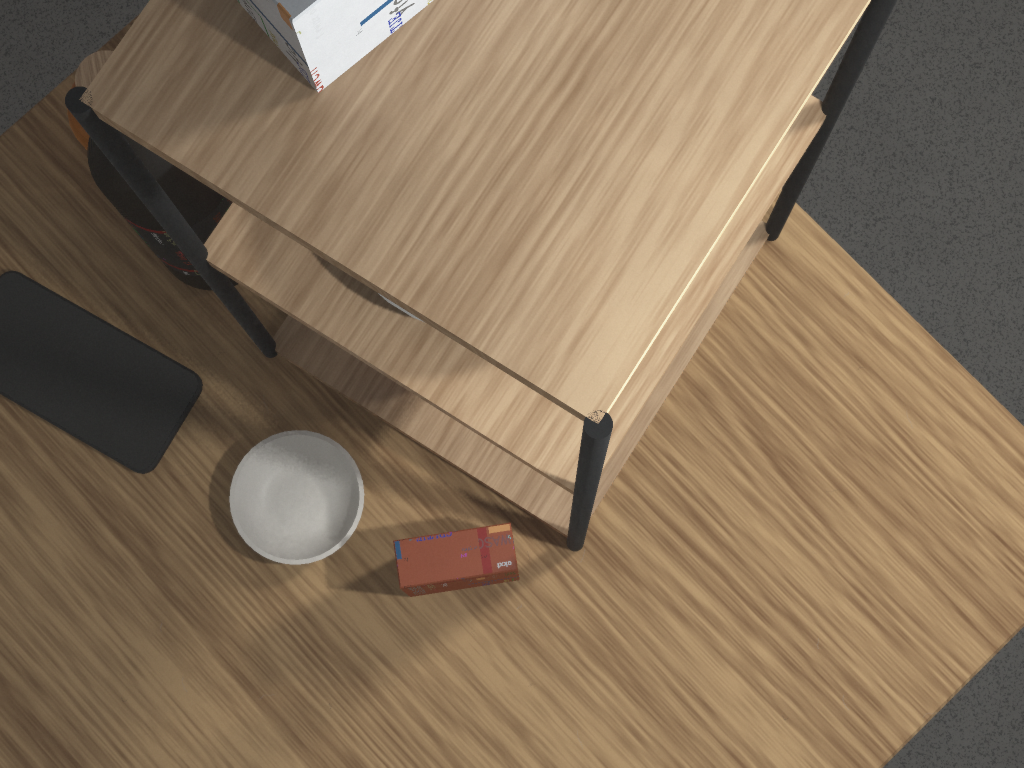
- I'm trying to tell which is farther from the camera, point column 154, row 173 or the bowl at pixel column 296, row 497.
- the bowl at pixel column 296, row 497
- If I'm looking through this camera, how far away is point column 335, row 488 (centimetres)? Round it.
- 115 centimetres
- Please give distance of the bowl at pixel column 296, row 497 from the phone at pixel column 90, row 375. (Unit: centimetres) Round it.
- 16 centimetres
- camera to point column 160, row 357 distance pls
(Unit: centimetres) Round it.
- 116 centimetres
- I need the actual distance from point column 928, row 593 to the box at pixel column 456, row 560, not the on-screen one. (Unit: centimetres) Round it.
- 31 centimetres
